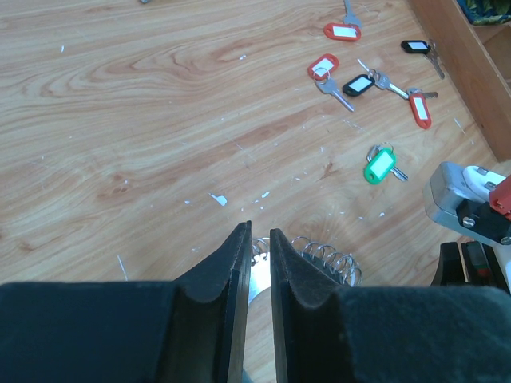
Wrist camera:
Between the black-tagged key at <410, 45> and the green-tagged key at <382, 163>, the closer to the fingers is the green-tagged key.
